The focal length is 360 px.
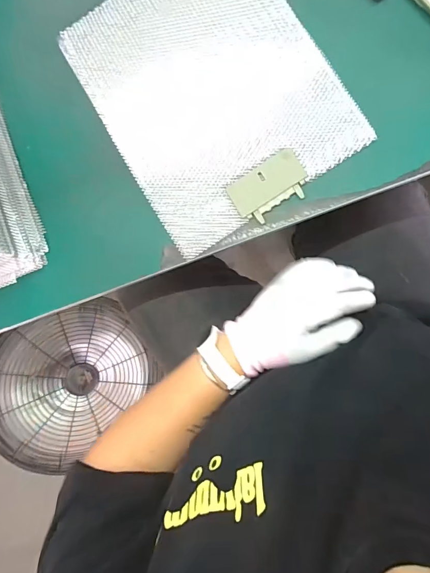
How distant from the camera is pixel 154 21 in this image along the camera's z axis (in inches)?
16.07

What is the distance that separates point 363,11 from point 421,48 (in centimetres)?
7.5

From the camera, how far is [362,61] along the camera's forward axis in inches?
14.65

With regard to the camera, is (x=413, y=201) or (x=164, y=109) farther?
(x=413, y=201)

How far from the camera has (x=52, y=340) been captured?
0.987m

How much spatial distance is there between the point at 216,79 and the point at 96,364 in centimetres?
82.1

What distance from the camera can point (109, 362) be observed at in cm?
101.9

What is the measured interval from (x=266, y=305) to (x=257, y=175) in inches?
5.75

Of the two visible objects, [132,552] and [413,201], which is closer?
[132,552]

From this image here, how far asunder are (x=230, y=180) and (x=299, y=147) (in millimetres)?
85

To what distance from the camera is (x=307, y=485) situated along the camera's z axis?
0.799 ft

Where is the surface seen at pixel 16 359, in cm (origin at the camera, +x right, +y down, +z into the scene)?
(-49.0, 17.6, 94.5)

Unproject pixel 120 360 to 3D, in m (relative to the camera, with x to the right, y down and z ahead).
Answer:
(-0.255, 0.198, 1.028)

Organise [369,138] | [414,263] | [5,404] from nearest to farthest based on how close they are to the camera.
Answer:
[369,138] → [414,263] → [5,404]

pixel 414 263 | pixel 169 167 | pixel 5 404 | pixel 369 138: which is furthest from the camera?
pixel 5 404

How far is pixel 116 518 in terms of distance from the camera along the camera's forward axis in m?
0.298

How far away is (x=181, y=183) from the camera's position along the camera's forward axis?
0.413 metres

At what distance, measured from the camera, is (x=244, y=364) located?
0.376 metres

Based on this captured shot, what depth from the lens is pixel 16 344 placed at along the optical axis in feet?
3.108

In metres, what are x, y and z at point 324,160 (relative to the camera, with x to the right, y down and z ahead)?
(0.121, -0.139, 0.374)

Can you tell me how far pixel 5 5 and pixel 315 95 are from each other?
1.406ft

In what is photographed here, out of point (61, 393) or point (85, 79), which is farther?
point (61, 393)

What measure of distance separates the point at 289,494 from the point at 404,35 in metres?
0.443
